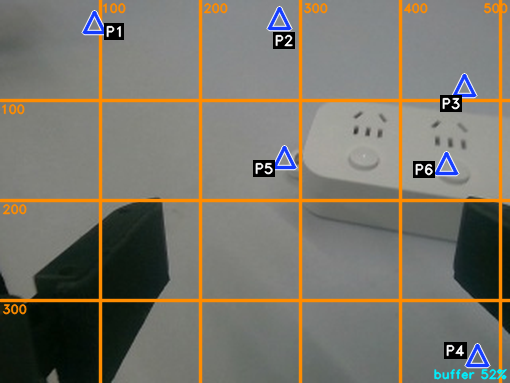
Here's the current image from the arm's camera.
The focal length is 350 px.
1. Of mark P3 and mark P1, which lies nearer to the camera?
mark P3
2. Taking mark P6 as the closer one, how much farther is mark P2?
204 millimeters
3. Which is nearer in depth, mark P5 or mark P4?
mark P4
